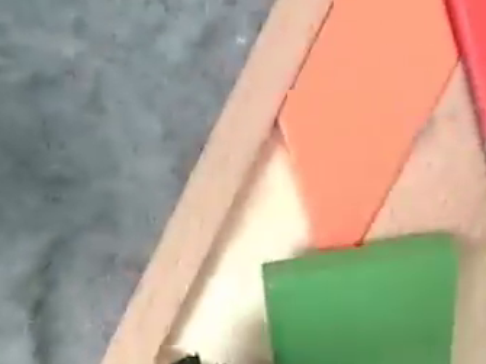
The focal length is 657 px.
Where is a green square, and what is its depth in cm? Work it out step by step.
Location: (360, 320)
Edges: (270, 342), (454, 312)
Apparent span = sqrt((454 - 270)^2 + (342 - 312)^2) = 186 px
Actual span ≈ 3.8 cm
Distance = focal length * actual span / apparent span = 657 * 3.8 / 186 = 13.4 cm
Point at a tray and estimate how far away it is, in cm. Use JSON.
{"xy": [219, 194], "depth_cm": 13.2}
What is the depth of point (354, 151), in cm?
13.3
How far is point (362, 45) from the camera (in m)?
0.13
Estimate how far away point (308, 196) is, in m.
0.14
